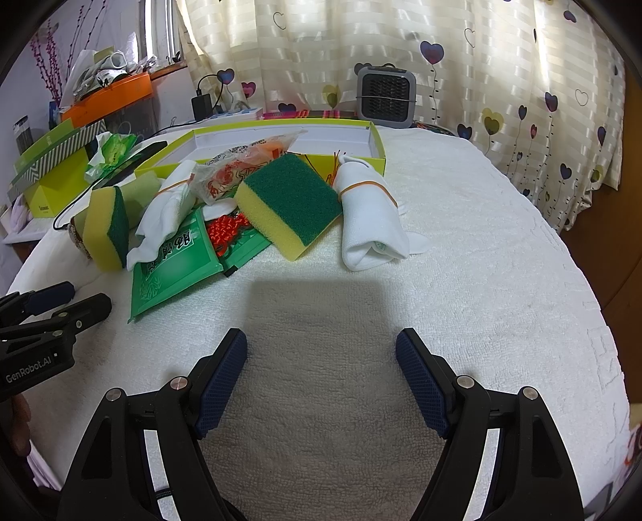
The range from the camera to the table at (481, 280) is 14.4 cm.
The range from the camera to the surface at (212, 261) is 13.3 cm.
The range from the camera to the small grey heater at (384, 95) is 38.4 cm.
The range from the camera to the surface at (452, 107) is 45.1 cm.
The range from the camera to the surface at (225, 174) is 14.3 cm.
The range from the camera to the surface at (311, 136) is 31.6 cm.
